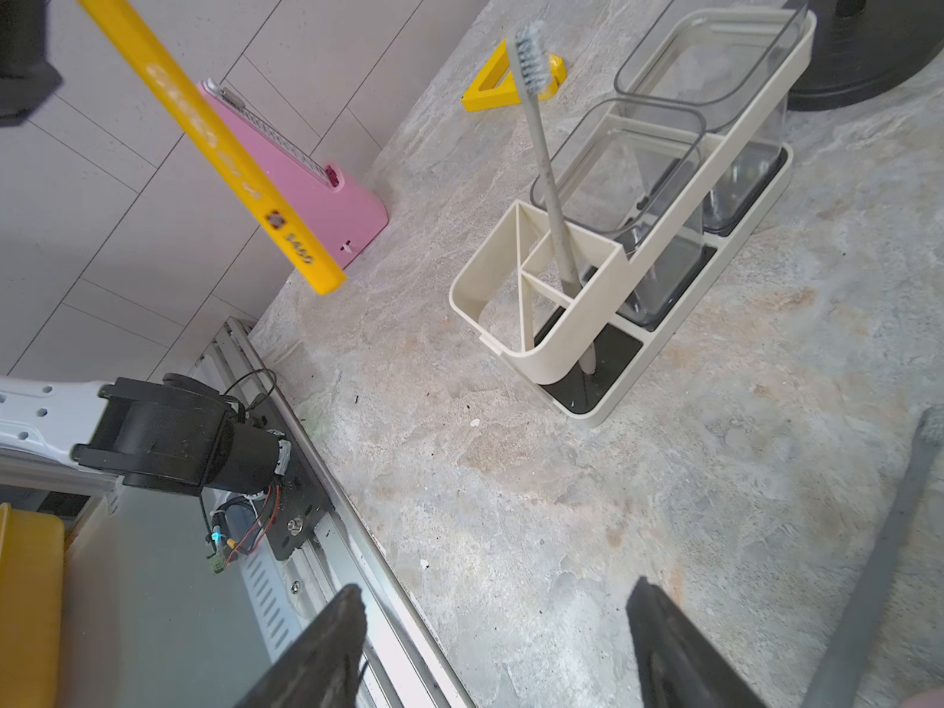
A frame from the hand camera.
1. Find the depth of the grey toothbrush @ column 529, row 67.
6.3 inches.
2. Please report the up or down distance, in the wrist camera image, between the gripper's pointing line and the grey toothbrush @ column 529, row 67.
Up by 4.7 inches.
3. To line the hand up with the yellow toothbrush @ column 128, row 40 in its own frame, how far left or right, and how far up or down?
Left by 4.5 inches / up by 4.7 inches.
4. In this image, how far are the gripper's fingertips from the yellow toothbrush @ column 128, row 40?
7.4 inches.
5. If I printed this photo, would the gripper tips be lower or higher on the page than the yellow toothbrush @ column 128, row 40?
Lower.
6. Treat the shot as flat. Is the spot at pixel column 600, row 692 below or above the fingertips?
Below.
